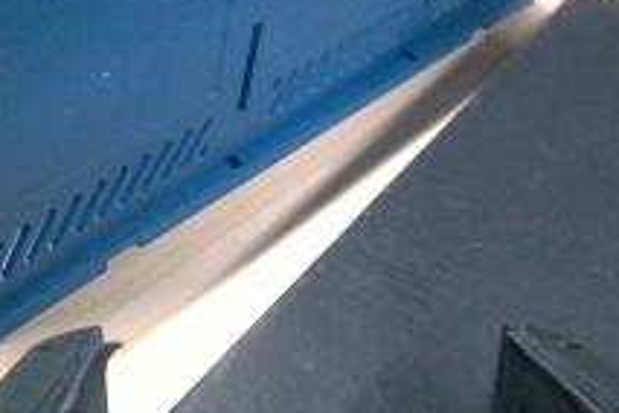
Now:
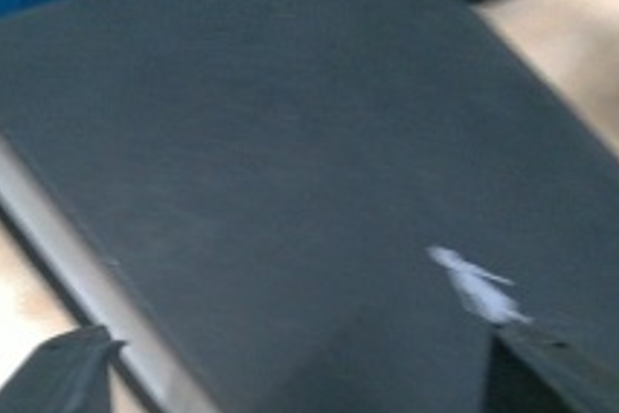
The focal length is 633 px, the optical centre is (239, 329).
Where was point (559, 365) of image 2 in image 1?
on the gripper
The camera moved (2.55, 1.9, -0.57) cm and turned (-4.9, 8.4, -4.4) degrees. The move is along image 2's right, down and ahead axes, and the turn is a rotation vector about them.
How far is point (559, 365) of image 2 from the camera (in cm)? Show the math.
Match in image 1: it moves with the camera, so can't triangulate
Depth ≈ 7.9 cm
